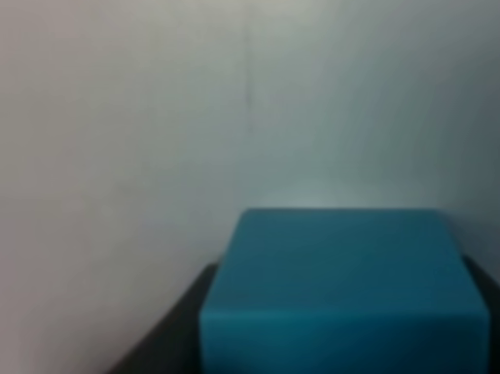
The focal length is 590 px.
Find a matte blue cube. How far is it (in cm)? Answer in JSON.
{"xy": [321, 291], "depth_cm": 9.4}
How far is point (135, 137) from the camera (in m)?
0.115
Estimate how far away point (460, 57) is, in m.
0.108
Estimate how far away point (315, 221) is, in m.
0.114
